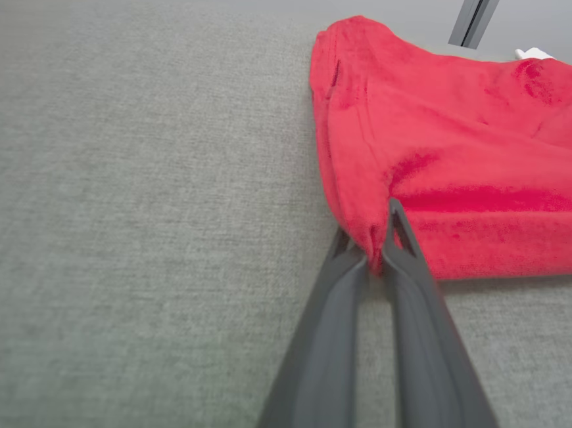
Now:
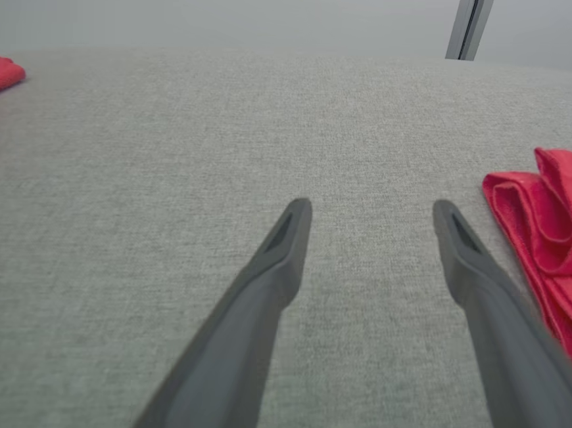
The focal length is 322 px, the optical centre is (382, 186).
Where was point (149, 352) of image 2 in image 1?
[118, 352]
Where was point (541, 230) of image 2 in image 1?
moved
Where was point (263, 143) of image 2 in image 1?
[263, 112]
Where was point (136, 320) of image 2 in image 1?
[103, 310]
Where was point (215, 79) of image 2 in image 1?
[209, 35]
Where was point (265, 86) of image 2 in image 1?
[266, 49]
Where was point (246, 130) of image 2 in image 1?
[243, 95]
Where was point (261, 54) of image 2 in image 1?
[261, 14]
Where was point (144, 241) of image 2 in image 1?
[118, 213]
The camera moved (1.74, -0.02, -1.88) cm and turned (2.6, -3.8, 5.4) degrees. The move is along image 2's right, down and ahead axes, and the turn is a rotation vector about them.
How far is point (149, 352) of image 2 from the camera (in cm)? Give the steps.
Match in image 1: (118, 352)
Lens distortion: too large to triangulate
Depth ≈ 11.0 cm
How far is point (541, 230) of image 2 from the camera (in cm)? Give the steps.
Match in image 1: it moved, so can't triangulate
Depth ≈ 14.6 cm
